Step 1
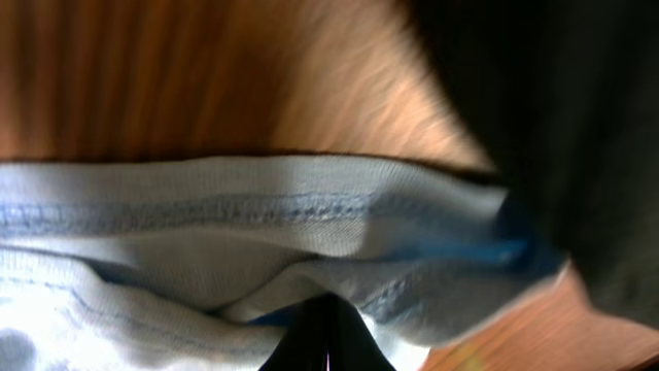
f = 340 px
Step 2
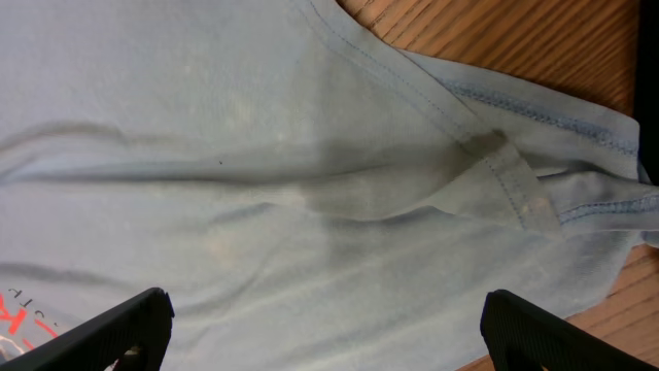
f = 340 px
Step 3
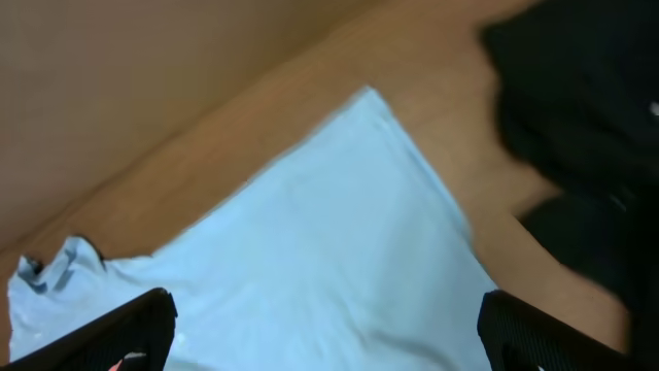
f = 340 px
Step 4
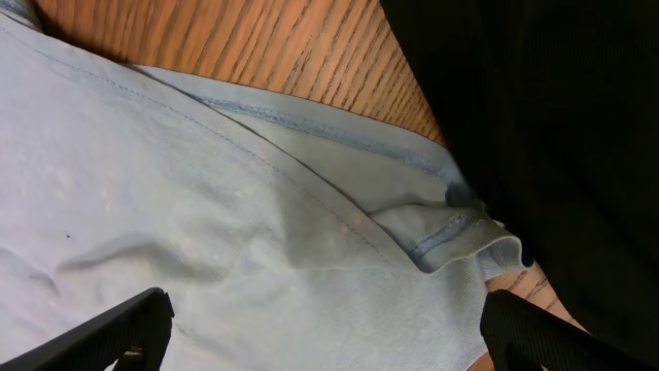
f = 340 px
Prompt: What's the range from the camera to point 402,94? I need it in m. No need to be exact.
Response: 0.14

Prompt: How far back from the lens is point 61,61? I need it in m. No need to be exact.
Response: 0.16

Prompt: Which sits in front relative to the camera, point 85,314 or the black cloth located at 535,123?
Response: black cloth located at 535,123

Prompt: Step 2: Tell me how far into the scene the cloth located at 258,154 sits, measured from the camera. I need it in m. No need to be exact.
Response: 0.20

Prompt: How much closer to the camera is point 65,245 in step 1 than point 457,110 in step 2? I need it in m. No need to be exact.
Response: 0.09

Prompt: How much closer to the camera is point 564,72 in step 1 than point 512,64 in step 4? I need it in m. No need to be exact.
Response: 0.06

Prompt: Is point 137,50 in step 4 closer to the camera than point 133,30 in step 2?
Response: yes

